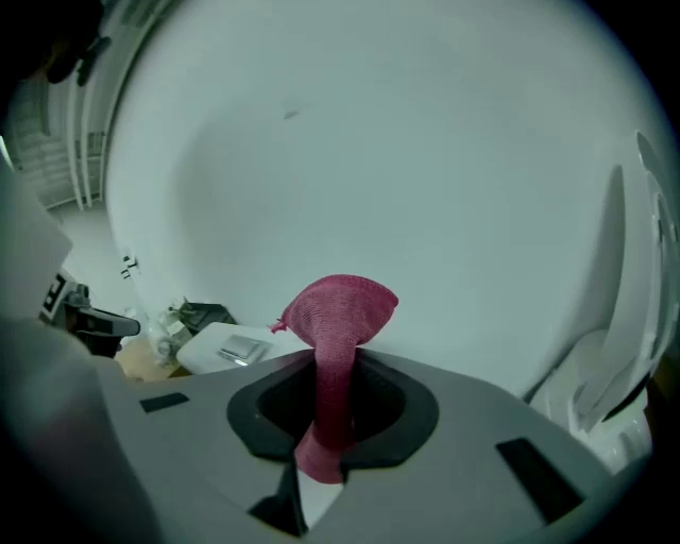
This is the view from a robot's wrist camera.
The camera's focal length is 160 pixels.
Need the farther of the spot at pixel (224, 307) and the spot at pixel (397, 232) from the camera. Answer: The spot at pixel (224, 307).
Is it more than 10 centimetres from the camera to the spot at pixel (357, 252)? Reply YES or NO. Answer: YES.
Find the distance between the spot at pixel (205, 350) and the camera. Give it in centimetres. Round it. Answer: 21 centimetres.
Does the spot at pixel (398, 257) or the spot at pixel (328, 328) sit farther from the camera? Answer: The spot at pixel (398, 257).
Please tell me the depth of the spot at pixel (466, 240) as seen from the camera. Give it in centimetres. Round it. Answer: 20 centimetres.
